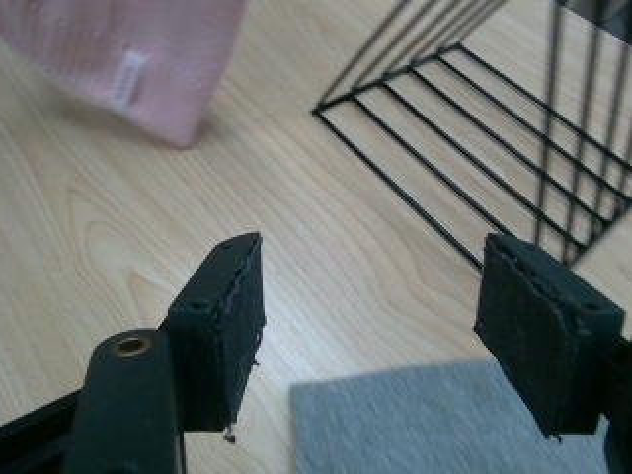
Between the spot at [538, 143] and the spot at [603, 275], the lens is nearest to the spot at [603, 275].
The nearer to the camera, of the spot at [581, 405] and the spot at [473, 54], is the spot at [581, 405].
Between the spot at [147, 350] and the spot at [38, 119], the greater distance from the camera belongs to the spot at [38, 119].
